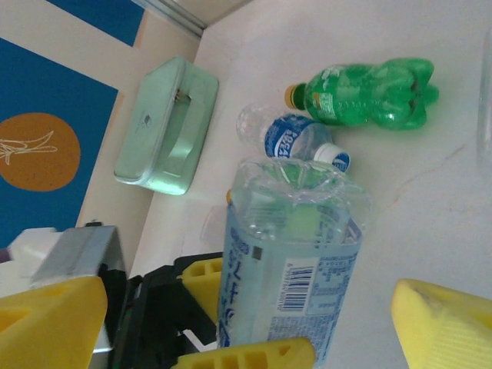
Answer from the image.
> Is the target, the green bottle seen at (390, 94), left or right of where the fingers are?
right
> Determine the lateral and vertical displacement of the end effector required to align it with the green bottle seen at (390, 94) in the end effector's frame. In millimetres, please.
right by 115 mm; up by 28 mm
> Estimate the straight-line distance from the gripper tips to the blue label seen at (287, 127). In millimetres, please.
248 mm
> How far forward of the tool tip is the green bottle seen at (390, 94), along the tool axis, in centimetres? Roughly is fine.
18 cm
